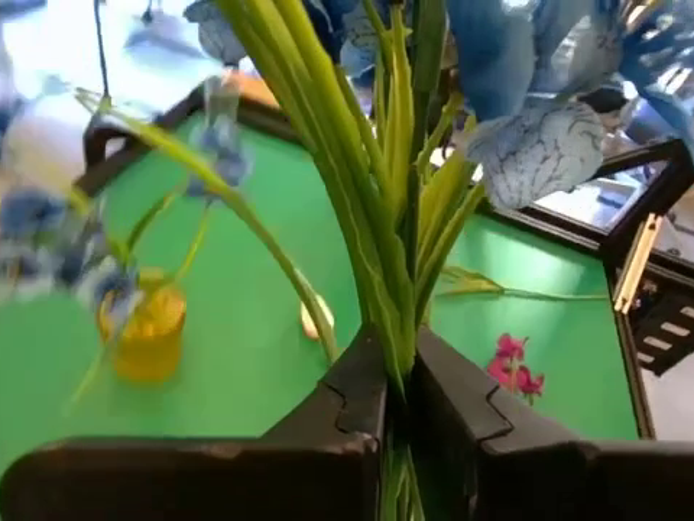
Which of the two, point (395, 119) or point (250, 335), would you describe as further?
point (250, 335)

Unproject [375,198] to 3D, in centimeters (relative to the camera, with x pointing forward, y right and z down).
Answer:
(8.6, 0.5, -1.1)

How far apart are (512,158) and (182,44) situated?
3138 millimetres

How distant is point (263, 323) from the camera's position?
20.39 inches

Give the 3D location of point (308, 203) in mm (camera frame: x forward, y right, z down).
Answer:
(685, -56, -83)

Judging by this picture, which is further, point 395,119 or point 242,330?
point 242,330

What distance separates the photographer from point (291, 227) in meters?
0.640

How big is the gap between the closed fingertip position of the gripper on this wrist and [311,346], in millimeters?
412

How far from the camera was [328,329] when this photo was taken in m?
0.516

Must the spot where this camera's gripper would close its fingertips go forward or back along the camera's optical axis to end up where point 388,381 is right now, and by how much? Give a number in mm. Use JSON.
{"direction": "back", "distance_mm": 31}

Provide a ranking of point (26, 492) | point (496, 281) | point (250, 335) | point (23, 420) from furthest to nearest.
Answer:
point (496, 281), point (250, 335), point (23, 420), point (26, 492)

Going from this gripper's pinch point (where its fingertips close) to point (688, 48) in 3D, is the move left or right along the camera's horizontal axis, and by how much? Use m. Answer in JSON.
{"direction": "right", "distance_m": 0.049}

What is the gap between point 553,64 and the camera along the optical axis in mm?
83

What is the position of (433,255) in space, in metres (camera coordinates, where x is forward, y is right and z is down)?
(0.096, 0.018, -0.001)

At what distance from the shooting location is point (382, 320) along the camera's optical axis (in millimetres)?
93

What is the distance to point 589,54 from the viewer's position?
8.3 cm

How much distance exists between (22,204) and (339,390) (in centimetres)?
22.9

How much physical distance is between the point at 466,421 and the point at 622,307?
2.450 feet

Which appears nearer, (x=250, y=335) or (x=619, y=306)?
(x=250, y=335)

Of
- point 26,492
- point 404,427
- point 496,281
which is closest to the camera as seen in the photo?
point 26,492

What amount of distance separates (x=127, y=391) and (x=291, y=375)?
15.3cm

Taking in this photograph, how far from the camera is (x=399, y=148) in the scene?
9.1 cm

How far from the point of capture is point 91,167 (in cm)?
60.8

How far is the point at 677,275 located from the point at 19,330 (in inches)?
36.48

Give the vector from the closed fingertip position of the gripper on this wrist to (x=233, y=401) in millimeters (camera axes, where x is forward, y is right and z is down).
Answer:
(337, -120, 114)

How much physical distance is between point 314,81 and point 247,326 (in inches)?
17.92

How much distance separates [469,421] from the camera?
0.203ft
